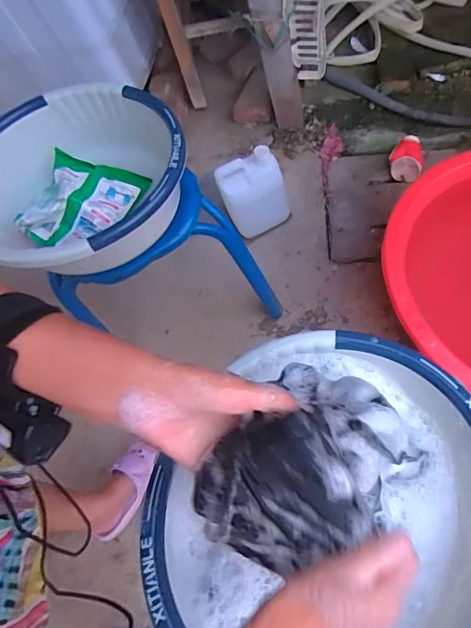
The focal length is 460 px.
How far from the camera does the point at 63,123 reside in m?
0.85

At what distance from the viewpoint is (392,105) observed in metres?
1.29

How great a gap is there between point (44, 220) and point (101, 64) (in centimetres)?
69.6

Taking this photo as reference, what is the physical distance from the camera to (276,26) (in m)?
1.07

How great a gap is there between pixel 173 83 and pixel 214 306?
31.63 inches

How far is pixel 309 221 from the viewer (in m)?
1.25

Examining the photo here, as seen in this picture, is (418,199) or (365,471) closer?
(365,471)

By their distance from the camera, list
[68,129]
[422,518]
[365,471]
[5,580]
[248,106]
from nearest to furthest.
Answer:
1. [365,471]
2. [422,518]
3. [5,580]
4. [68,129]
5. [248,106]

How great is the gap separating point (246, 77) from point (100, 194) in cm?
94.8

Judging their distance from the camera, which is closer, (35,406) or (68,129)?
(35,406)

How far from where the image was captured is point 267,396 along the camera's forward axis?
33.3 cm

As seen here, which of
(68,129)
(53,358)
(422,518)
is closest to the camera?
(53,358)

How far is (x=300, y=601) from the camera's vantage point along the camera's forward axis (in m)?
0.30

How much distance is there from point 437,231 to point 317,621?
2.791ft

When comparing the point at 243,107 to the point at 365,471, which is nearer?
the point at 365,471

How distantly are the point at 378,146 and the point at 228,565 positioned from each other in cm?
125.2

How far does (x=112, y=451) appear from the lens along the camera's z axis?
47.67 inches

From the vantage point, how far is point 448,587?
436 millimetres

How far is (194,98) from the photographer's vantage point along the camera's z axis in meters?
1.52

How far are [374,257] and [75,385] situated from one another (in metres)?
0.98

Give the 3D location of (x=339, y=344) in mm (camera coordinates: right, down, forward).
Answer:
(126, 31, 509)

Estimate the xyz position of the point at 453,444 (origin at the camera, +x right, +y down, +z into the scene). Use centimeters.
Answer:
(25.0, 14.4, 48.0)

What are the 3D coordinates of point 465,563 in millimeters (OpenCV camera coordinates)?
(236, 248, 436)
